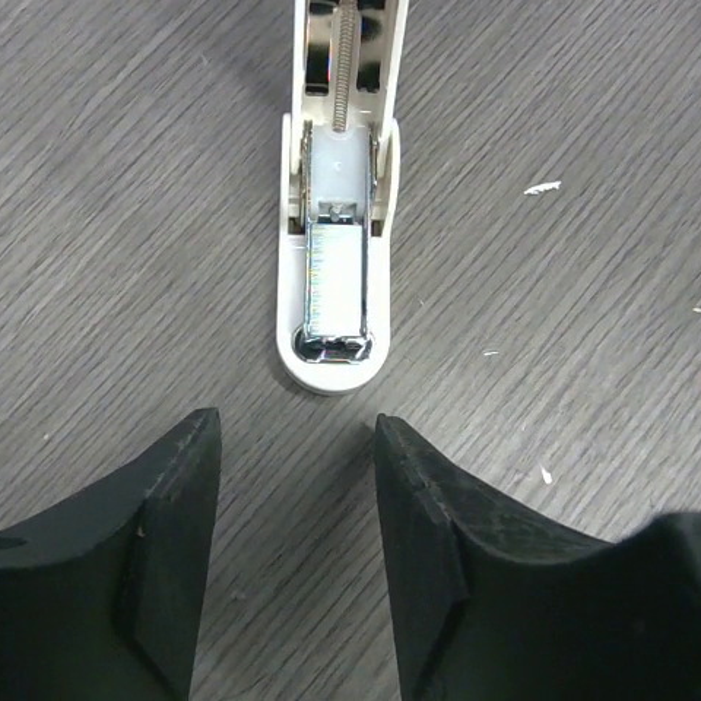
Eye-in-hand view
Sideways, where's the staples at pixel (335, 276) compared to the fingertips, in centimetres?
1.0 cm right or so.

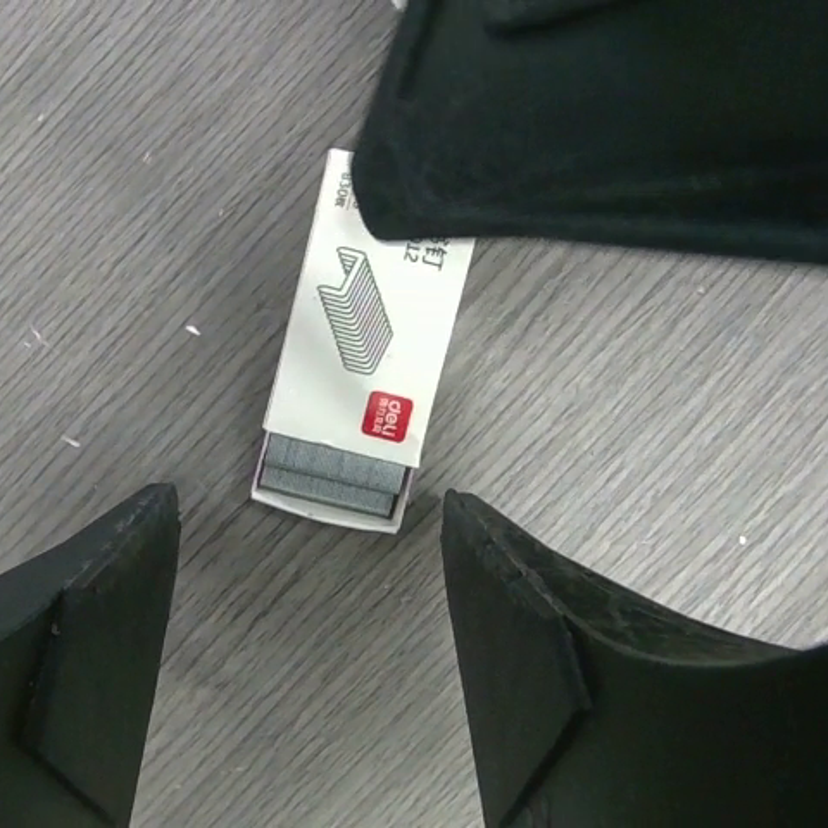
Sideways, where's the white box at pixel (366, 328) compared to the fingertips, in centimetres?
1.2 cm right or so.

